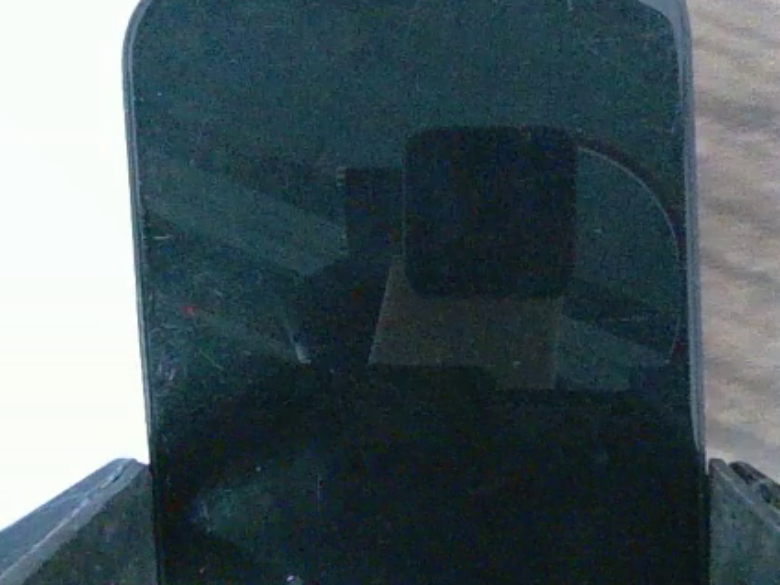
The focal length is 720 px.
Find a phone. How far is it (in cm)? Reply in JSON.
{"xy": [415, 156], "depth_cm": 8.8}
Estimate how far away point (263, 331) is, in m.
0.091
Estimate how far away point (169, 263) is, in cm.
9.2
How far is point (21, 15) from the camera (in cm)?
12.7
